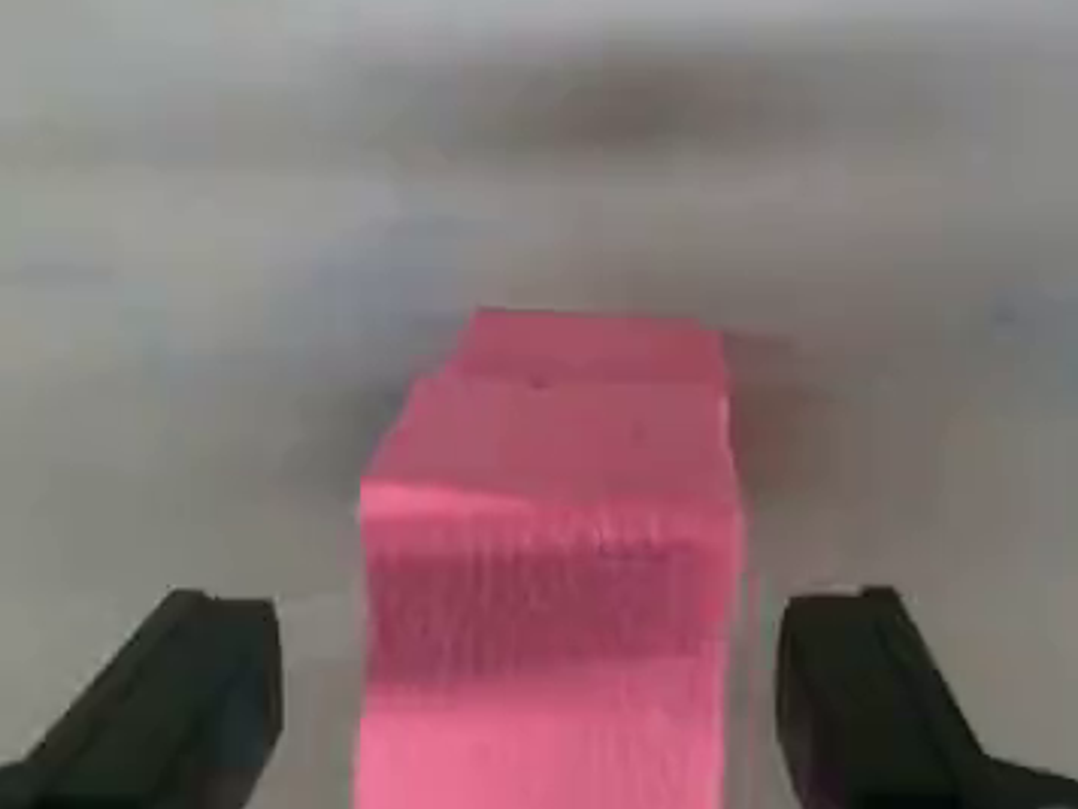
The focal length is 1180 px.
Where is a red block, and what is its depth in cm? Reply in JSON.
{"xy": [546, 568], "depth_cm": 18.3}
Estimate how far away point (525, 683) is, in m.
0.187
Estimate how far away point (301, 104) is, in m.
0.292
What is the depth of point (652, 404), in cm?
22.8
